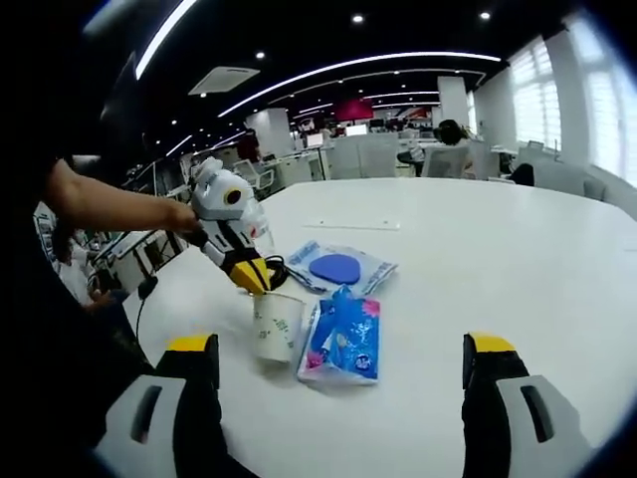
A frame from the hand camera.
Need to know how much deeper the spot at pixel (357, 198) is than the white paper cup near (275, 324). Measure in cm. -> 59.2
Need to know how much deeper the spot at pixel (449, 254) is than the blue tissue pack near (343, 337). Measure in cm. -> 15.7
From where the camera stands, is the spot at pixel (427, 274) or the spot at pixel (387, 369) closer? -> spot at pixel (387, 369)
